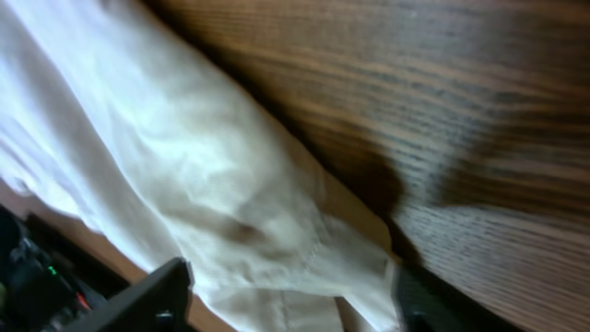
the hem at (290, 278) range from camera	116 millimeters
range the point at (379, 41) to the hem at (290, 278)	90 millimeters
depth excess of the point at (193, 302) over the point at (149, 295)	214 millimeters
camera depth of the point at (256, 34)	112 millimeters
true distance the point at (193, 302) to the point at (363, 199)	234 millimeters
